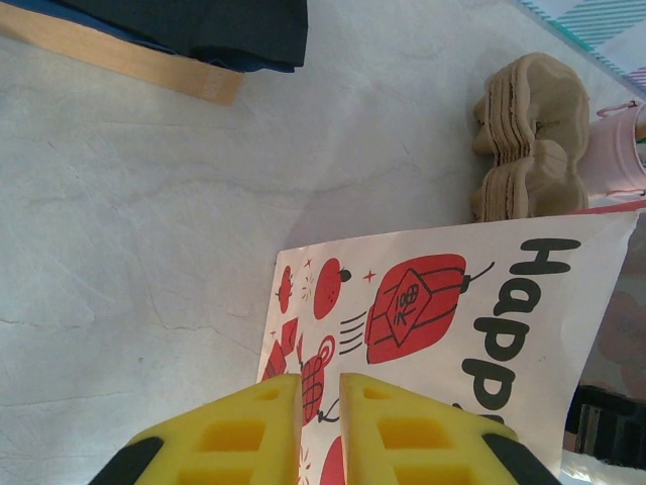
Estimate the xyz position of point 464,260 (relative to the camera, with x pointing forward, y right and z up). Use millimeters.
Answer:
(158, 59, -7)

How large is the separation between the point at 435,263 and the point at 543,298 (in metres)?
0.048

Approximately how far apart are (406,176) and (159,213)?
0.241 meters

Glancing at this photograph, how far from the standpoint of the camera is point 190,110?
0.323 metres

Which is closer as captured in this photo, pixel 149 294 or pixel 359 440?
pixel 359 440

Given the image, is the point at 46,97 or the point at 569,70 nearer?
the point at 46,97

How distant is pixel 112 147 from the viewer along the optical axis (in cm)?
29.6

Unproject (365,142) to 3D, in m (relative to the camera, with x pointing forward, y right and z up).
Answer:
(0.391, 0.048, 0.099)

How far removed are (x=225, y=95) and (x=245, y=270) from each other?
0.143m

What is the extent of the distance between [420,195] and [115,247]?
0.289 m

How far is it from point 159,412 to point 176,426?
0.857ft

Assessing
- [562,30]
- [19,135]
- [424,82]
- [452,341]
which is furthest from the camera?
[562,30]

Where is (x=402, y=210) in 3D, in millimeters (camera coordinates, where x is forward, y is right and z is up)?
(402, 86, 34)

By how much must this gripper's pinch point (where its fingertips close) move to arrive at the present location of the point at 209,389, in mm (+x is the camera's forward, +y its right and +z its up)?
(215, -85, -78)

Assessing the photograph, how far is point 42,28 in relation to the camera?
25.7 centimetres

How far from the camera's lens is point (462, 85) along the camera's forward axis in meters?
0.456

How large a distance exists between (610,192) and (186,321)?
456 mm

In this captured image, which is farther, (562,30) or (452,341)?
(562,30)

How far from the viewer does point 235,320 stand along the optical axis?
12.67 inches

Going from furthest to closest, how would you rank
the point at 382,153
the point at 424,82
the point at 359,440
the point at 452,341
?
1. the point at 424,82
2. the point at 382,153
3. the point at 452,341
4. the point at 359,440

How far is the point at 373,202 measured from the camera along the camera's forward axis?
388 mm

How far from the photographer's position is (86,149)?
0.288m

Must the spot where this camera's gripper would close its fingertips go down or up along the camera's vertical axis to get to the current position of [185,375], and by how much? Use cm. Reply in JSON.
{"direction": "down", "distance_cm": 6.5}

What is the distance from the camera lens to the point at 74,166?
28.4cm

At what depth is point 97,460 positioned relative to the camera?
27.2 cm

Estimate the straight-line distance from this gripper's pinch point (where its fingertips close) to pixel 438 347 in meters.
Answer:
0.075

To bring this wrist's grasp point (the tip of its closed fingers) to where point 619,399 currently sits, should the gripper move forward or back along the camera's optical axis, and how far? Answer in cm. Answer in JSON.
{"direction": "forward", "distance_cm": 6.5}
